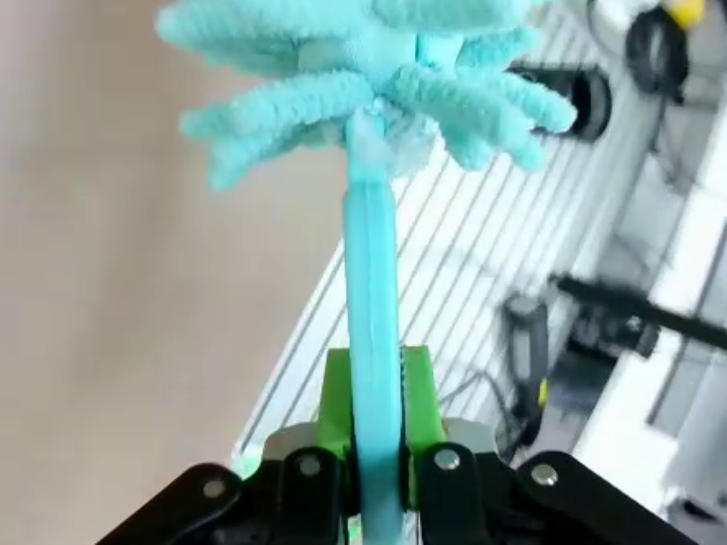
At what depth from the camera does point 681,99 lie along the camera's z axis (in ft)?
2.580

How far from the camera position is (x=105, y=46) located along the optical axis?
0.265 meters

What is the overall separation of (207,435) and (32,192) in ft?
0.610

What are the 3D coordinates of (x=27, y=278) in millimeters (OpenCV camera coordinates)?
(-174, 5, 275)

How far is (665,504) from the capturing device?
35.84 inches

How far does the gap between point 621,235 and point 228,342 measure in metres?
0.643

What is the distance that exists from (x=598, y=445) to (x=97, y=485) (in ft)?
2.065

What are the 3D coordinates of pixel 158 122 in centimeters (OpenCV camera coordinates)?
(-10.8, -7.8, 29.3)

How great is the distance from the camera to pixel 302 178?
0.350 m

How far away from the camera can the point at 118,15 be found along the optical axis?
10.38 inches

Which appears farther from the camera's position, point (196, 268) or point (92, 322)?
point (196, 268)

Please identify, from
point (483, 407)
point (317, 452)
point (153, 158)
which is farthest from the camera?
point (483, 407)

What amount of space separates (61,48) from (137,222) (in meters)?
0.100

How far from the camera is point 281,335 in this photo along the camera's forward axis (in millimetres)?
372

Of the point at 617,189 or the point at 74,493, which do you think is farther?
the point at 617,189

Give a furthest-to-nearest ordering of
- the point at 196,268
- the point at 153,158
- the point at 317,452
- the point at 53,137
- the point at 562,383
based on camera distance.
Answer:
the point at 562,383
the point at 196,268
the point at 153,158
the point at 53,137
the point at 317,452

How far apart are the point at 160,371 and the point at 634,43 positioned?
0.724m

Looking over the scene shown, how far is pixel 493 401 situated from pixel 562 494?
2.191ft

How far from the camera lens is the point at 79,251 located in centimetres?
28.8

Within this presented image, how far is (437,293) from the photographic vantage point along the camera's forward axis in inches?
25.02

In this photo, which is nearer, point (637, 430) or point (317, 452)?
point (317, 452)

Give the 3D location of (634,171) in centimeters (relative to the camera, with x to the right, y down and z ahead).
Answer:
(39.4, -14.1, 79.6)

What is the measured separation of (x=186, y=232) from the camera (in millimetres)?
318
